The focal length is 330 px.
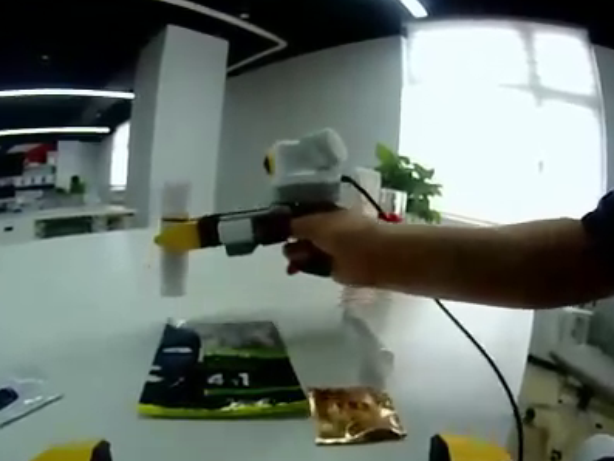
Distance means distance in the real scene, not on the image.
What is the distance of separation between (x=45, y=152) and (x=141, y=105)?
2578 millimetres

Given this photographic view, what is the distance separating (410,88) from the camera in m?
2.517

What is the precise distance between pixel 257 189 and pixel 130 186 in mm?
1312

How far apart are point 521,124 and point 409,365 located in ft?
8.142

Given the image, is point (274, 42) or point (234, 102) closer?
point (274, 42)

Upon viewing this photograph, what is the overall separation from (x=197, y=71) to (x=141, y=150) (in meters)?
0.907

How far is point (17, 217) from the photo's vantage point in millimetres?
1588

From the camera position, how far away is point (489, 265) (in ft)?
0.802

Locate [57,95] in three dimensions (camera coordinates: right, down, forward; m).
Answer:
(-3.423, -2.195, 3.448)

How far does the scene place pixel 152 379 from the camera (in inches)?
8.18

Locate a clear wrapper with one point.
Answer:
(173,251)

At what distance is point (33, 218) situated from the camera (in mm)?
1668

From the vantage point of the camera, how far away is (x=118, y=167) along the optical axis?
14.239 feet

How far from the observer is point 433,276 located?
0.264 m

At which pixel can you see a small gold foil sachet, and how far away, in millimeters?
(358, 415), 197 millimeters

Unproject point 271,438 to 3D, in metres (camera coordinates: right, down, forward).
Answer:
(-0.019, 0.125, 0.169)

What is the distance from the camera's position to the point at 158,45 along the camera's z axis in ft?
8.217

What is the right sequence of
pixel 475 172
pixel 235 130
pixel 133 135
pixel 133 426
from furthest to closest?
pixel 235 130 → pixel 133 135 → pixel 475 172 → pixel 133 426

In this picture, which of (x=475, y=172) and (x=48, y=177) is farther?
(x=48, y=177)
